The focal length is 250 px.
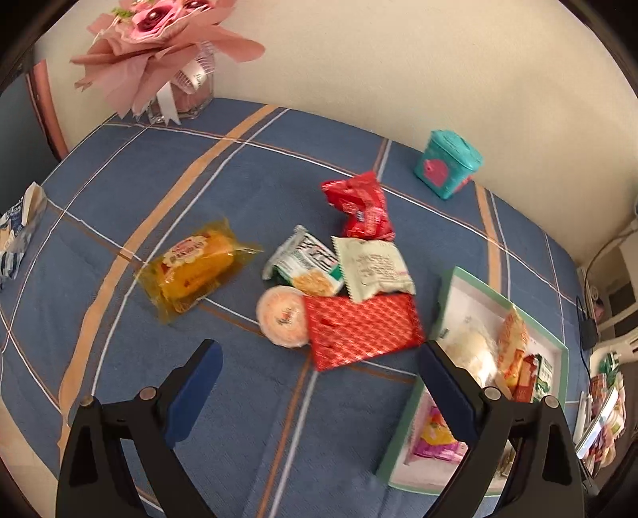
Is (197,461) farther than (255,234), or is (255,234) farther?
(255,234)

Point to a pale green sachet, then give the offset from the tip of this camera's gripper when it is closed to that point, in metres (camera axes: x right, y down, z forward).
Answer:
(373, 267), offset (0.050, -0.041, 0.086)

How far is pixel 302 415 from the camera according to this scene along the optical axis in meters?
0.18

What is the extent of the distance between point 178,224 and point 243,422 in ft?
0.70

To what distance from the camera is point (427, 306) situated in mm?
244

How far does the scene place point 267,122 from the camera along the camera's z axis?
35.4 centimetres

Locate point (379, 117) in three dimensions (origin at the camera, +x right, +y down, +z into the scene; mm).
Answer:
(117, -300, 391)

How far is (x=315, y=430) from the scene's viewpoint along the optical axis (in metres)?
0.17

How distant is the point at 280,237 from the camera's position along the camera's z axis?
0.25m

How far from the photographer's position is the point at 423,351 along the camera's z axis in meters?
0.10

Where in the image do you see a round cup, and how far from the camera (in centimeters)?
[281, 315], 18.0 centimeters

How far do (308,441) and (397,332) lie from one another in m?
0.12

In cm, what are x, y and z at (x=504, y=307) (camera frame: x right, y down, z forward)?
(23.6, 4.2, 24.3)

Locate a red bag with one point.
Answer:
[361, 205]

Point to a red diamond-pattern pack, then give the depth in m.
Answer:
(359,328), 0.197 m

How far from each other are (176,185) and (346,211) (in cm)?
21.8

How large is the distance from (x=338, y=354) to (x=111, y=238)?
0.937 feet

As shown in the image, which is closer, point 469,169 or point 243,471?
point 243,471

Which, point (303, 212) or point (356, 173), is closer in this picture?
point (303, 212)

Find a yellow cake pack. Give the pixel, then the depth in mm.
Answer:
[195,267], 182 mm

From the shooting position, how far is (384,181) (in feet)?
1.06

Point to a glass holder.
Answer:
(198, 98)

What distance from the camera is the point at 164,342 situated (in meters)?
0.18
